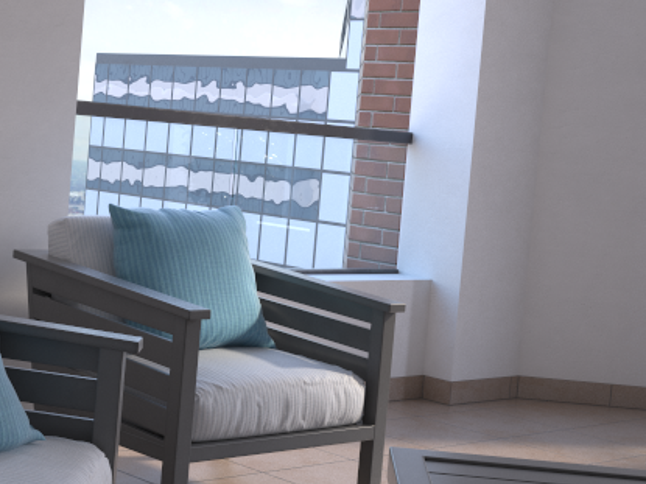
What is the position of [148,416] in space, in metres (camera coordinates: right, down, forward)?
(-0.44, 0.44, 3.50)

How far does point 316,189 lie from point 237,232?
1.47 meters

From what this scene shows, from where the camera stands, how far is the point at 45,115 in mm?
4160

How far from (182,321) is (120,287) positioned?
247 mm

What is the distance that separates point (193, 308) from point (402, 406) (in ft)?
7.65

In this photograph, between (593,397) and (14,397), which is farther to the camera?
(593,397)

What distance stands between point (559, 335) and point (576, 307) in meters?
0.14

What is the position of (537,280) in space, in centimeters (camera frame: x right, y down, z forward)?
(92, 17, 599)

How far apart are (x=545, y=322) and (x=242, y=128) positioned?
5.57 ft

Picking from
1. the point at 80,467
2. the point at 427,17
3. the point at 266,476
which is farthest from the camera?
the point at 427,17

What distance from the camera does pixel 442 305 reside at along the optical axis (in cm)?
573

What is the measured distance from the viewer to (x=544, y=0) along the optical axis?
585 cm

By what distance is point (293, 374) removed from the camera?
3.76 meters

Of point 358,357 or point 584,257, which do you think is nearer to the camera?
point 358,357

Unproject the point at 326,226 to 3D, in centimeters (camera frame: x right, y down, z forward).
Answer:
(1, -6, 557)

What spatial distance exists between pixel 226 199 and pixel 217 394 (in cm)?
174

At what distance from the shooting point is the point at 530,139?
5.89 metres

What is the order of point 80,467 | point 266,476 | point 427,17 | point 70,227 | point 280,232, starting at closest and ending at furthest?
point 80,467 → point 70,227 → point 266,476 → point 280,232 → point 427,17

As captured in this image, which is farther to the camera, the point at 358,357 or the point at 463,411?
the point at 463,411

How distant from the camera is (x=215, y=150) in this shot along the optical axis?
5.11 meters

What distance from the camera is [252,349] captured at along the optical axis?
4010 mm

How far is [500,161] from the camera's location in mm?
5763

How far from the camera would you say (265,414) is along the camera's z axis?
3635mm
